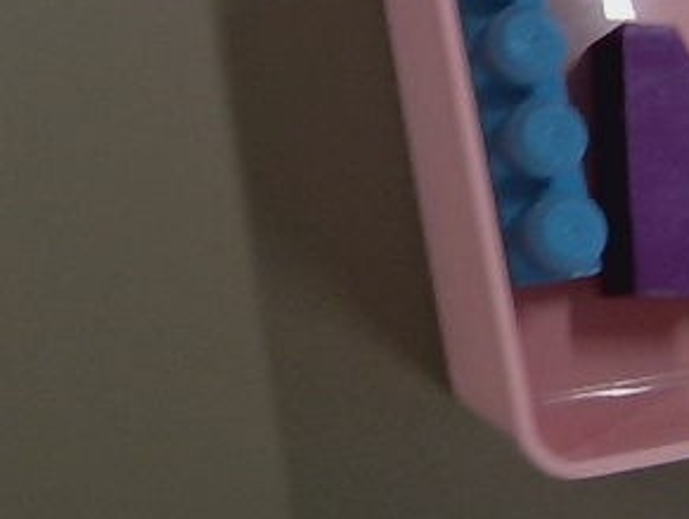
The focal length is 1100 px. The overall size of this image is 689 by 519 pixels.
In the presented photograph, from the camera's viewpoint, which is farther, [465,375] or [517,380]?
[465,375]

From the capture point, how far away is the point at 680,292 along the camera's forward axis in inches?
14.71

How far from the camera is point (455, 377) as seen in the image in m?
0.37

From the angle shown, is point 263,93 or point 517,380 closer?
point 517,380

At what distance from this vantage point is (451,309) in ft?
1.16

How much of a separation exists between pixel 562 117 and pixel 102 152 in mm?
154

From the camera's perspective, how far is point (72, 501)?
0.37 meters

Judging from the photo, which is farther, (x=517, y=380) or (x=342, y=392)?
(x=342, y=392)

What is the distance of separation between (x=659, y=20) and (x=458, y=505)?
0.19m

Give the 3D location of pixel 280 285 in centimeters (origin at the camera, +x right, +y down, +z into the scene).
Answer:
(-2.2, 0.9, 38.1)

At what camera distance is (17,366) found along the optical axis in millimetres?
366

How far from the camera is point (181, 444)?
37.3 cm

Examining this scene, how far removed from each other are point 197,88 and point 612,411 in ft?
0.59

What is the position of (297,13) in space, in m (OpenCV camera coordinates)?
(-0.017, -0.087, 0.386)

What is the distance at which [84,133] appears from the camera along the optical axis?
1.225 ft

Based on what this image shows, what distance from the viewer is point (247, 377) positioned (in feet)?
1.24

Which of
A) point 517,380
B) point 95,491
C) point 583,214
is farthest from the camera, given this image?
point 95,491

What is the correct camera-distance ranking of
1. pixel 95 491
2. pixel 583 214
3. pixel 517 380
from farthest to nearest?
pixel 95 491 > pixel 583 214 > pixel 517 380

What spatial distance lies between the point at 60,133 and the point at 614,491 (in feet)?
0.75

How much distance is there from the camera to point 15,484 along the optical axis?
363mm

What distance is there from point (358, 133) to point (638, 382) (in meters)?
0.13

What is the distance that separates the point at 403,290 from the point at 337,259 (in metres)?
0.03

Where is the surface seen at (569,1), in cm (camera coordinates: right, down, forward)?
(8.3, -9.5, 39.9)
